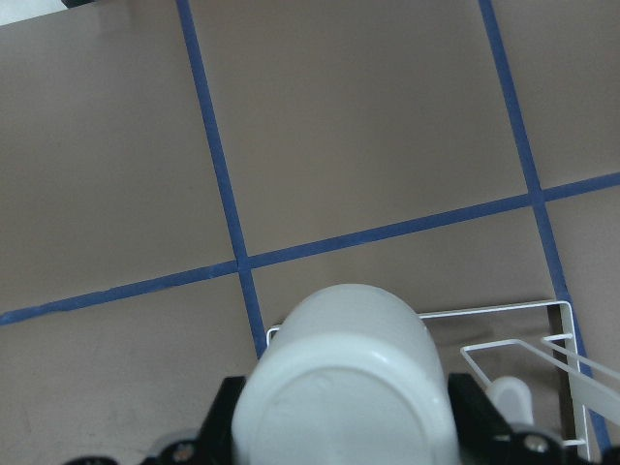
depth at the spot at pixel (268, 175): 14.0in
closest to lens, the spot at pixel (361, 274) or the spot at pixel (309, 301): the spot at pixel (309, 301)
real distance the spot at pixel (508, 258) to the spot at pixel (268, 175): 7.7in
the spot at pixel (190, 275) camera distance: 13.9in
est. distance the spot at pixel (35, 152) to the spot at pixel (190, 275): 6.4in
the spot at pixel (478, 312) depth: 13.5in
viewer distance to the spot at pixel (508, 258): 13.7in
